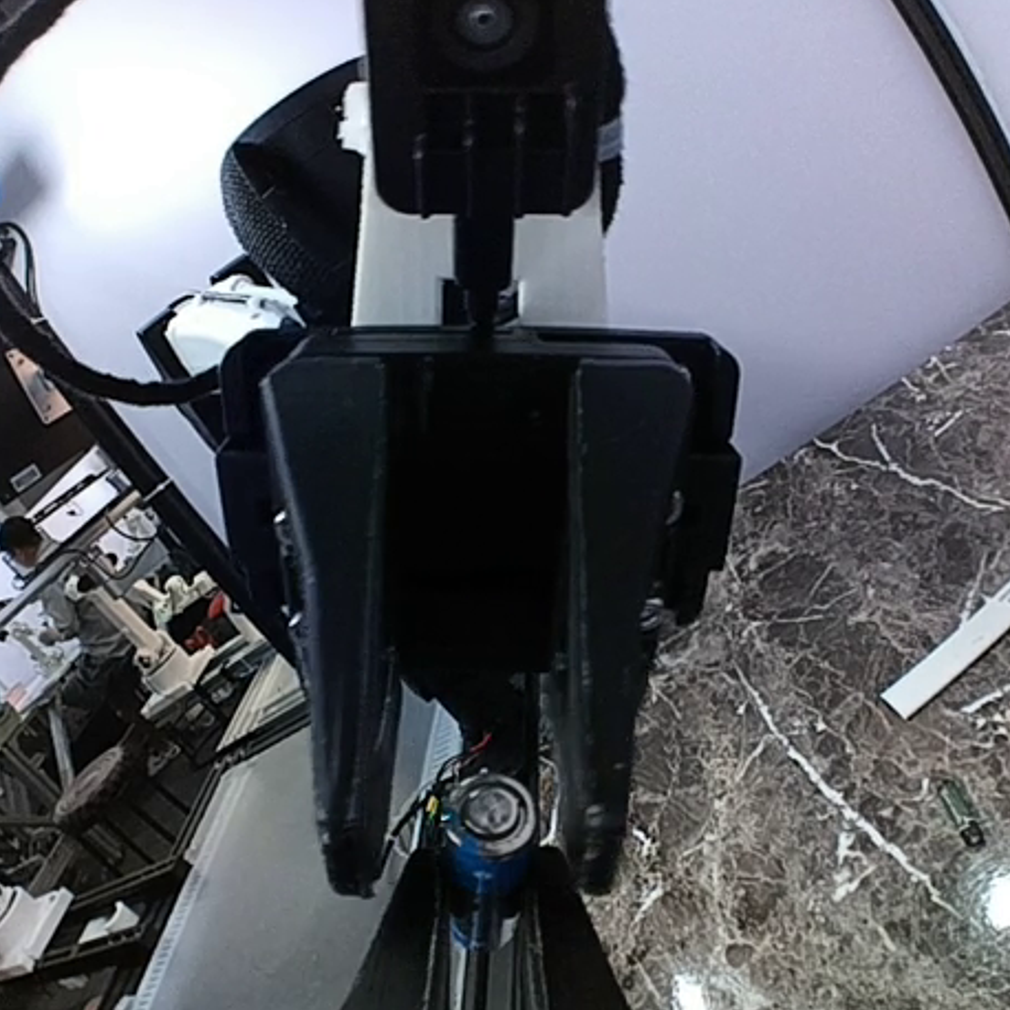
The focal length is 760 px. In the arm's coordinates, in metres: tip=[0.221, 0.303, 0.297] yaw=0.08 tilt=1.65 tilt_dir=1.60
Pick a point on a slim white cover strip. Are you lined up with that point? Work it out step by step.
Slim white cover strip: at (914, 691)
Going straight down, the gripper lands at: (486, 880)
Gap right in the image ≈ 0.116 m
Gap up in the image ≈ 0.266 m
Image right, in the arm's axes = (cos(yaw), sin(yaw)) = (cos(0.08), sin(0.08)) = (0.997, 0.080)
Image up, in the arm's axes = (-sin(yaw), cos(yaw)) = (-0.080, 0.997)
Move = gap right * image right + gap up * image up = 0.116 * (0.997, 0.080) + 0.266 * (-0.080, 0.997) = (0.094, 0.274) m
New position = tip + move = (0.221, 0.303) + (0.094, 0.274) = (0.315, 0.577) m
Distance to move = sqrt(0.094^2 + 0.274^2) = 0.290 m
Lined up (within 0.02 m)? 0.290 >= 0.02, so no
